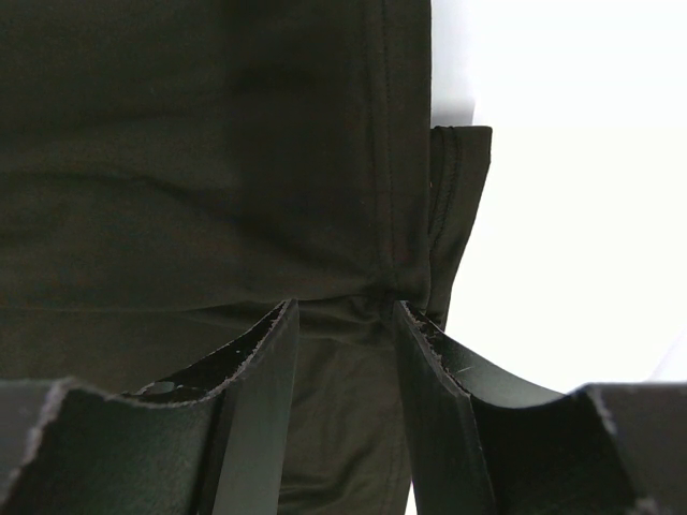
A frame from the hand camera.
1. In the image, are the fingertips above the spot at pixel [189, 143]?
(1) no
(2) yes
1
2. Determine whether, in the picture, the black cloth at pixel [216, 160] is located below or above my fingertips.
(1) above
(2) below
1
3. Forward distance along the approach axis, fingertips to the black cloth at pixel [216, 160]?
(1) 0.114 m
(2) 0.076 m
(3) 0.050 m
3
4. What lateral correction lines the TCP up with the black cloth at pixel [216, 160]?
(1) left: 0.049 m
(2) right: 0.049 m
1
